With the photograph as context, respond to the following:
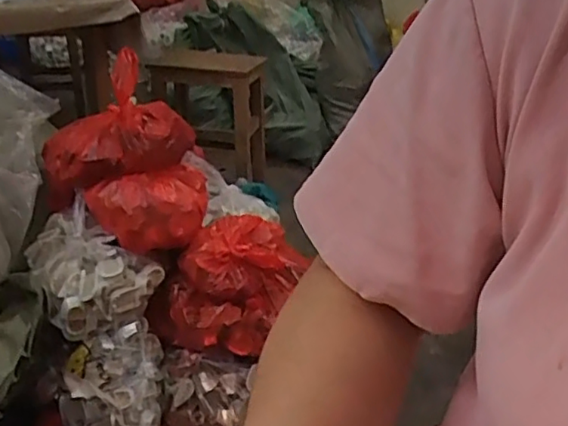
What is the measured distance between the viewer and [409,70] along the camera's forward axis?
27.1cm

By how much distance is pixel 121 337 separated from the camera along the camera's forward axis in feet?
3.421

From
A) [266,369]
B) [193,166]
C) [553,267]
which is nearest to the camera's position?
[553,267]

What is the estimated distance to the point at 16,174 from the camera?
102.9 centimetres

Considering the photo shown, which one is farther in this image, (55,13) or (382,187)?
(55,13)

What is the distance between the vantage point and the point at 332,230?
0.301 metres

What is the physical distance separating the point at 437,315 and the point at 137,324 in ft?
2.808

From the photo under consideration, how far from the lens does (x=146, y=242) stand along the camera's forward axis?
3.476ft

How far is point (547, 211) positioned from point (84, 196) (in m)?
0.999

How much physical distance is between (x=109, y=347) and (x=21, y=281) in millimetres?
184

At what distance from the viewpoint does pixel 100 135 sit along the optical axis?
1.096 m

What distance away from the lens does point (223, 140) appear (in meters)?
2.073

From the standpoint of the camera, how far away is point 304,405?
0.262m

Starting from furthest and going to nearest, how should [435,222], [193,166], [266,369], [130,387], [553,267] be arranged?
[193,166]
[130,387]
[266,369]
[435,222]
[553,267]

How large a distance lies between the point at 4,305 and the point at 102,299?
17.4 cm

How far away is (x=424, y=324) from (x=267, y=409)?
0.289 feet

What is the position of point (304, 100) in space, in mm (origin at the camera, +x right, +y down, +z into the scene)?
(97, -526, 2804)

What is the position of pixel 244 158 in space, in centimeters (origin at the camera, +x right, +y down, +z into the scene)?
(-14.3, -19.7, 216.4)

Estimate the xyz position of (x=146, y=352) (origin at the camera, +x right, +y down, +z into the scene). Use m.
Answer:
(-0.246, 0.250, 1.079)

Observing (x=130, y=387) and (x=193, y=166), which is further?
(x=193, y=166)

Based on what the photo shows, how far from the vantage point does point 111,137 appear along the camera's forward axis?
1.074 metres

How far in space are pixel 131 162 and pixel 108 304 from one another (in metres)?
0.257

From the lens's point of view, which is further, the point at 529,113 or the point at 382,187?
the point at 382,187
